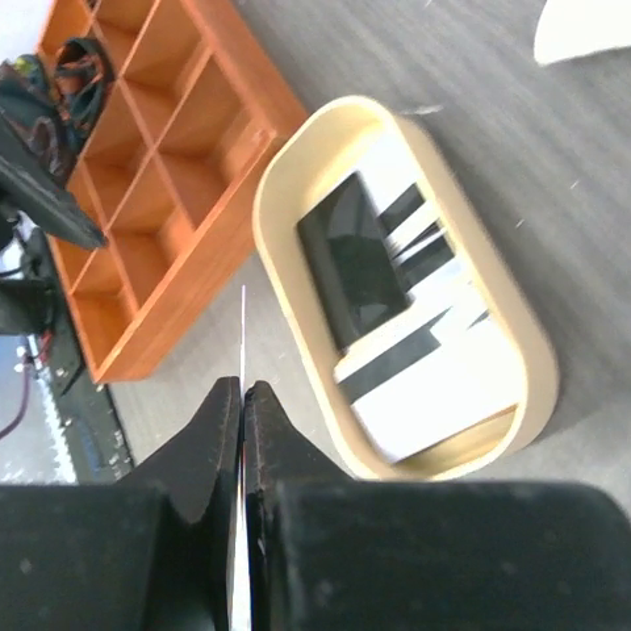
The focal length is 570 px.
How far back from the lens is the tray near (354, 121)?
Roughly 30.1cm

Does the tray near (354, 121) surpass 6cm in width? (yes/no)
Yes

